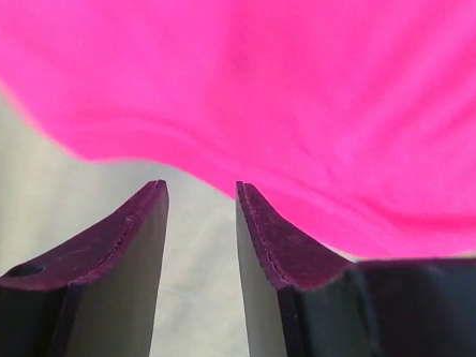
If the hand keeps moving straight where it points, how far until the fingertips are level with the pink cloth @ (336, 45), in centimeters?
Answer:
7
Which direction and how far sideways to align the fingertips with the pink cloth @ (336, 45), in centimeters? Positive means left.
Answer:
-6
